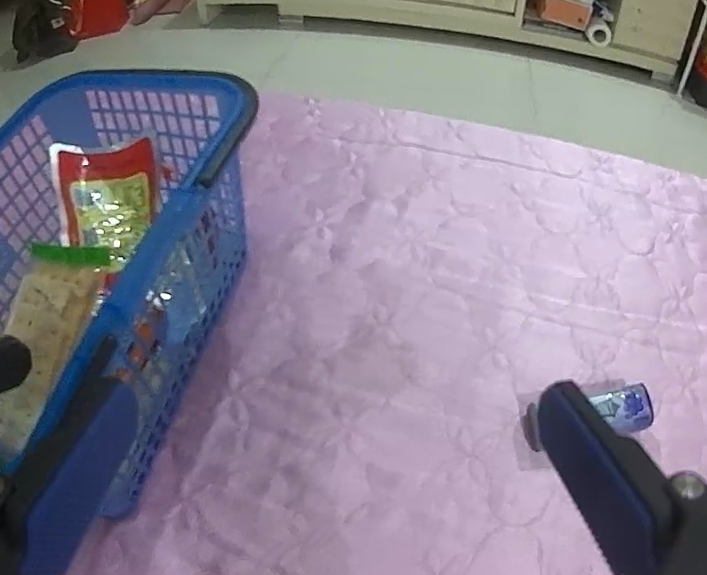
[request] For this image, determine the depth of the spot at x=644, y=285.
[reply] 11.8 in.
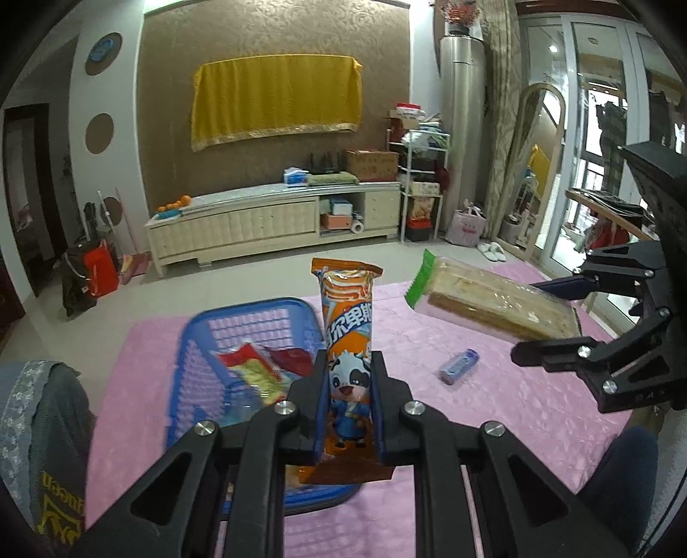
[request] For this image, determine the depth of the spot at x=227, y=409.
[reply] 12.3 in.
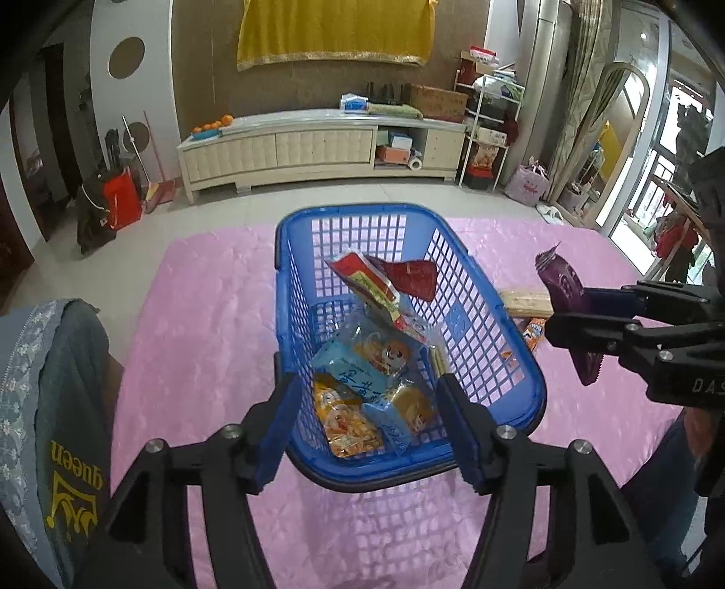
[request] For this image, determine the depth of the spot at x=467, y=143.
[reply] 55.0 in.
